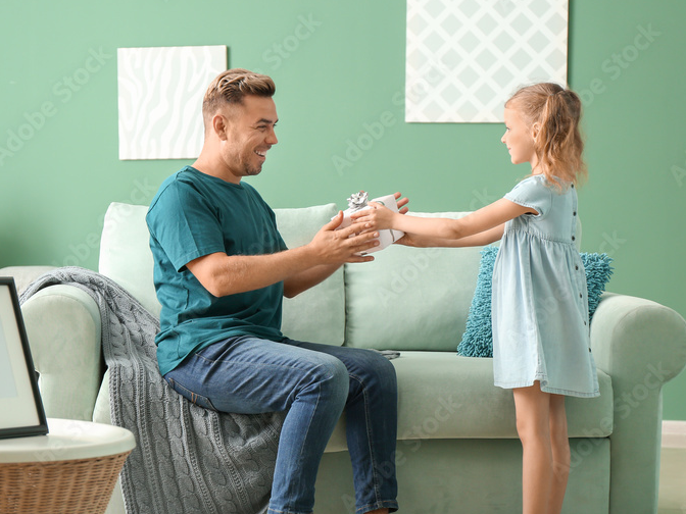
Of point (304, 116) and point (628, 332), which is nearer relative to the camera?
point (628, 332)

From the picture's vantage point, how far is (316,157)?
3.80 m

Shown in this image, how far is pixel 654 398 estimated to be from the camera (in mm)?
2113

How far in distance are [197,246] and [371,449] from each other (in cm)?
58

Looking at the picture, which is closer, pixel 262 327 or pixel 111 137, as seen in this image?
pixel 262 327

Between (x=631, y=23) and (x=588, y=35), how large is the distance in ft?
0.55

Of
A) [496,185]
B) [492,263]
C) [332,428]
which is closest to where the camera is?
[332,428]

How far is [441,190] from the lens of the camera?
3754 mm

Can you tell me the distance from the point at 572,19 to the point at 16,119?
2365mm

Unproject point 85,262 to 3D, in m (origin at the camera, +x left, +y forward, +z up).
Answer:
(1.10, 3.90, -0.02)

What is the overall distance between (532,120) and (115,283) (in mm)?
1113

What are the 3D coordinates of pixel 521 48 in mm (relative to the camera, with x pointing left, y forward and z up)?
(-706, 3693, 828)

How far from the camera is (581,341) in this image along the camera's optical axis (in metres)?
2.01

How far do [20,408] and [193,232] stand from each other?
0.66m

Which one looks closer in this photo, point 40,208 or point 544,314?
point 544,314

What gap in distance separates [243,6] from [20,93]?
1.05 metres

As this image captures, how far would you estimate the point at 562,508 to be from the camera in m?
2.12

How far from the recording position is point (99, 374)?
2.13m

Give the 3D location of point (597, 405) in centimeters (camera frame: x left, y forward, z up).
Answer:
(-57, 208, -34)

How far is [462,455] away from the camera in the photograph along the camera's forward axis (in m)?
2.13

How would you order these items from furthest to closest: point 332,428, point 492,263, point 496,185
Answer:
point 496,185 > point 492,263 > point 332,428

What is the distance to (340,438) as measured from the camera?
2.05m

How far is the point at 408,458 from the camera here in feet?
6.99
